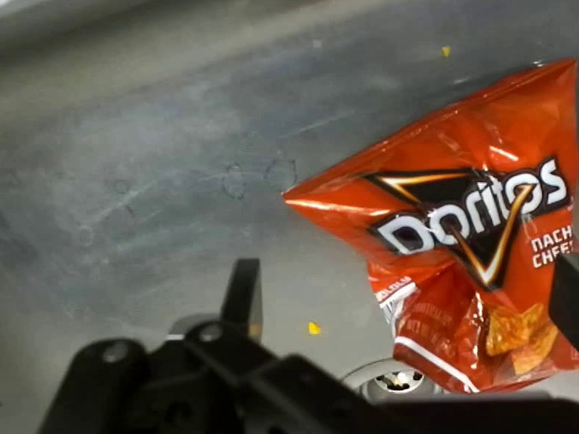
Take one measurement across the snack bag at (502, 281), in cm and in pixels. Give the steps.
Actual span ≈ 12.8 cm
Edges: (424, 118), (547, 375)
Apparent span = √((547 - 424)² + (375 - 118)²) = 285 px
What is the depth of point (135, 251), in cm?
27.6
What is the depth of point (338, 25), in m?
0.23
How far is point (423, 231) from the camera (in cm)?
20.9
